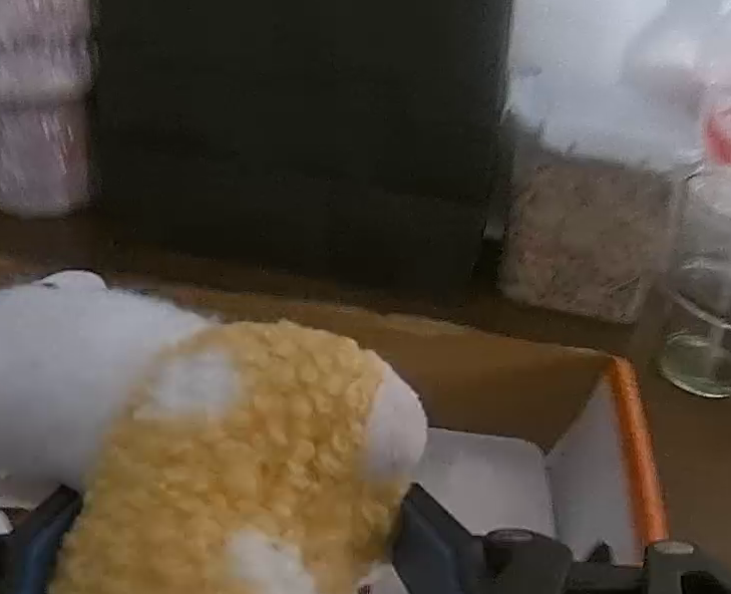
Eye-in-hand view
depth from camera for the spot at column 280, row 315 31.8 cm.
Figure out whether the box at pixel column 630, row 453 or the spot at column 217, row 306 is nearer the camera. It may not be in the frame, in which case answer "N/A". The box at pixel column 630, row 453.
With the plush toy at pixel column 199, row 483 as zero, what's the depth of the spot at column 292, row 289? It may not be in the frame, in which case answer "N/A". 36.1 cm.
